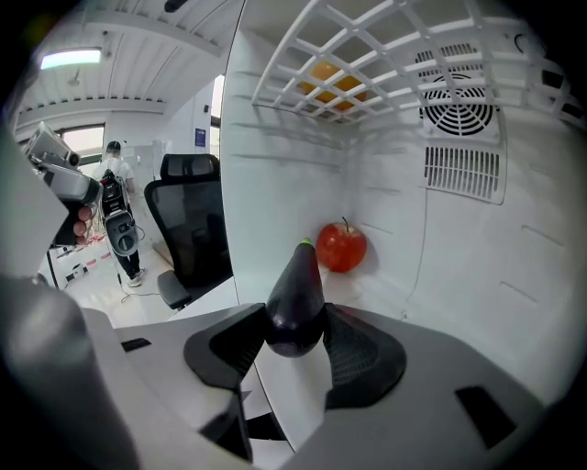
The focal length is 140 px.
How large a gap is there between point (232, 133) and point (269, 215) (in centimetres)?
11.8

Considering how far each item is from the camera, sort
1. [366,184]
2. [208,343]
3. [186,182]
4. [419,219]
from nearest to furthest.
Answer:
[208,343] < [419,219] < [366,184] < [186,182]

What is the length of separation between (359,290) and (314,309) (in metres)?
0.13

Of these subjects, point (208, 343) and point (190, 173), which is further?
point (190, 173)

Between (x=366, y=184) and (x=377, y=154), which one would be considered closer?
(x=377, y=154)

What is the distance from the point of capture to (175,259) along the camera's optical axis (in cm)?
57.6

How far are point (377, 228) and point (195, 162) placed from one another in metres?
0.94

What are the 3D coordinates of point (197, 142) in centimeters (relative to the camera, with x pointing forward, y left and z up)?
(250.8, 227.0, 217.8)

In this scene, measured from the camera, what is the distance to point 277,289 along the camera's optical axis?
0.343 ft

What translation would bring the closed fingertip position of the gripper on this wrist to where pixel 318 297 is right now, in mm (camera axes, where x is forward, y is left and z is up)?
(-6, -26, 5)

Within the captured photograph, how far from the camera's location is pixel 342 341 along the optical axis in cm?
7.3

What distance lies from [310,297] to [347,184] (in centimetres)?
20.5

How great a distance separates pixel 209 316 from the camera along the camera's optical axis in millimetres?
73

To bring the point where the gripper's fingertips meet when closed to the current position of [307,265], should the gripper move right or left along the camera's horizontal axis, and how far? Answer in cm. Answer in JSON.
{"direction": "right", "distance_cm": 2.0}

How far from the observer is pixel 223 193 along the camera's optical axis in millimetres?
162

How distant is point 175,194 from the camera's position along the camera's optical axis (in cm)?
58.9

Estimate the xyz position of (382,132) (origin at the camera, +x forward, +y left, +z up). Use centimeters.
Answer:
(15.5, -12.8, 15.0)

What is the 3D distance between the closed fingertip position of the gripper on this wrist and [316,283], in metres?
0.03

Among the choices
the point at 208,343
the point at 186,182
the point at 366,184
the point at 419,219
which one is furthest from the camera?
the point at 186,182

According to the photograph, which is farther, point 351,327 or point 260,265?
point 260,265

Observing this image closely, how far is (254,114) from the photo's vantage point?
0.14 meters

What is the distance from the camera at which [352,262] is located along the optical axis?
7.55 inches

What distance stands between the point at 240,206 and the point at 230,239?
49 millimetres

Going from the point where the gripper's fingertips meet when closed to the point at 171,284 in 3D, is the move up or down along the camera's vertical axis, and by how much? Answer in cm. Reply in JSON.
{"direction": "down", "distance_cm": 11.0}

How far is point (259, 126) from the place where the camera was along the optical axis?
0.15m

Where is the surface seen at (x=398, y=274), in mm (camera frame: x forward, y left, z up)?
(167, -148, -56)

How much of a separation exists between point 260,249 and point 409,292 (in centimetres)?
22.5
